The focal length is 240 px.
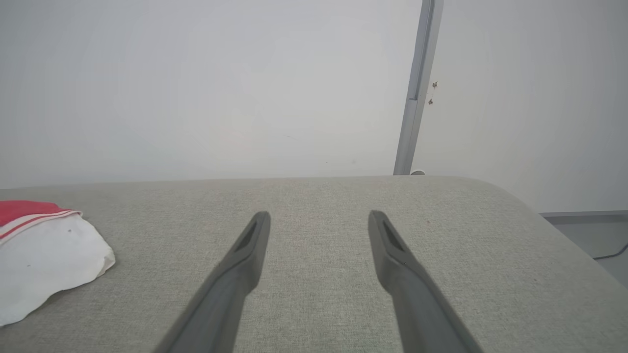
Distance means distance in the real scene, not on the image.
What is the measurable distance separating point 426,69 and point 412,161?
0.23 meters

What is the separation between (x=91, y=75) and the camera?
45.6 centimetres

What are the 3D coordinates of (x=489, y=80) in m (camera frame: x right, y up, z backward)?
(0.416, 0.225, -0.565)

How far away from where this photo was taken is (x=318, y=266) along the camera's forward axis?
0.23 m

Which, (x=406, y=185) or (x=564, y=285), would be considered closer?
(x=564, y=285)

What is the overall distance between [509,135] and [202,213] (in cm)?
75.1

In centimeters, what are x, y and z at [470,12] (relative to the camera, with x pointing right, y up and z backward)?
(33.0, 34.3, -49.5)

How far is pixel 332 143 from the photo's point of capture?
0.56 m

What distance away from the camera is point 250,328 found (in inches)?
7.26

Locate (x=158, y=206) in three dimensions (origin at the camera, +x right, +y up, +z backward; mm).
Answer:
(-211, -42, -326)

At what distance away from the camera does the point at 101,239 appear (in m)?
0.26

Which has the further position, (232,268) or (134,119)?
(134,119)

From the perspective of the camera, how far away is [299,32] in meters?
0.45

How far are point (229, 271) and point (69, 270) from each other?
0.907ft

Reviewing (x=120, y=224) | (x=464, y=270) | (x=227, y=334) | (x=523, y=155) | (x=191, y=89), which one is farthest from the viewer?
(x=523, y=155)

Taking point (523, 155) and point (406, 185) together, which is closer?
point (406, 185)

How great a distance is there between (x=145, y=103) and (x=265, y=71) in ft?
0.84

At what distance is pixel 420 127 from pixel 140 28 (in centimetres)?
63.2

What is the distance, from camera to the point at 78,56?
43.7 cm

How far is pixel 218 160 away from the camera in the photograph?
0.56 metres

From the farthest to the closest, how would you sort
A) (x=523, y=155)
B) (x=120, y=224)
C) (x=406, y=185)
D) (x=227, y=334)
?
(x=523, y=155) → (x=406, y=185) → (x=120, y=224) → (x=227, y=334)

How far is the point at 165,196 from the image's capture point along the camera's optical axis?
0.35 m

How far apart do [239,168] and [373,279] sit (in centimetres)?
43.7
